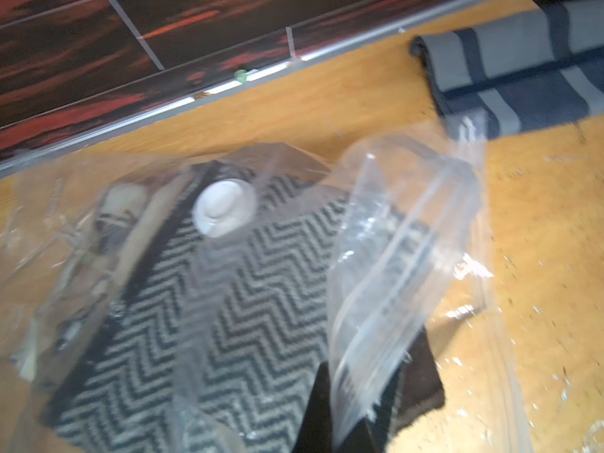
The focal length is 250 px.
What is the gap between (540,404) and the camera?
0.259 meters

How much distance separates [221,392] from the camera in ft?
0.577

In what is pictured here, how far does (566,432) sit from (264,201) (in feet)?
1.292

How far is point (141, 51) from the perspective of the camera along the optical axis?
40.1 centimetres

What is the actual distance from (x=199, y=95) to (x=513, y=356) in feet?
1.961

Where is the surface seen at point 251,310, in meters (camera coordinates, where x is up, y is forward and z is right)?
(-0.058, 0.190, -0.036)

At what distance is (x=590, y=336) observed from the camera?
0.892ft

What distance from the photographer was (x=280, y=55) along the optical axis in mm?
483

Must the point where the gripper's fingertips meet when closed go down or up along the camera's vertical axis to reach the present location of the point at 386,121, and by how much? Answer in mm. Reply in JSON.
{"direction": "up", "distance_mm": 210}

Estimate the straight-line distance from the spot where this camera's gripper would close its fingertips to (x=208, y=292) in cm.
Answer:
13.1

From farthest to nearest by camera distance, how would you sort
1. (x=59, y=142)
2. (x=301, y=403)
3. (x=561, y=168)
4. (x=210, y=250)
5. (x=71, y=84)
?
(x=59, y=142)
(x=71, y=84)
(x=561, y=168)
(x=210, y=250)
(x=301, y=403)

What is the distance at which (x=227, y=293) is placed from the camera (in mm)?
197

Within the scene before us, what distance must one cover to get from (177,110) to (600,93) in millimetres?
685

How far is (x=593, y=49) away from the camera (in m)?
0.369

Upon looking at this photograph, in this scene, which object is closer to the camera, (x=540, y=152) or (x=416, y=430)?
(x=416, y=430)

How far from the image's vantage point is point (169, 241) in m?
0.220

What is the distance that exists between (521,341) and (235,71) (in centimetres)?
58.6

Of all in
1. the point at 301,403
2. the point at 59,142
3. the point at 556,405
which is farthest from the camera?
the point at 59,142

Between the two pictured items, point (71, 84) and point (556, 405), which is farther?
point (71, 84)

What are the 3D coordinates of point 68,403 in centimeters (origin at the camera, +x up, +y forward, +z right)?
(-11.4, 18.9, -15.9)

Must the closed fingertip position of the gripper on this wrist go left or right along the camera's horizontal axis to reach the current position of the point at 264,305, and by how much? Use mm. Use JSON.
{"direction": "left", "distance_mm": 35}

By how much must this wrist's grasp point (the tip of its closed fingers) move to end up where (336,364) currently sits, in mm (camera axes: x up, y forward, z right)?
(5, -7, 4)

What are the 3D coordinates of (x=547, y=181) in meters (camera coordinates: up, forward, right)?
(0.062, 0.338, 0.359)

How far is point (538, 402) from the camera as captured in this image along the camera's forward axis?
0.852 feet

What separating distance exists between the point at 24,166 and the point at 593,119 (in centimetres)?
91.8

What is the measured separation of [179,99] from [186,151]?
0.115 m

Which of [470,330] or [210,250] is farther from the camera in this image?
[470,330]
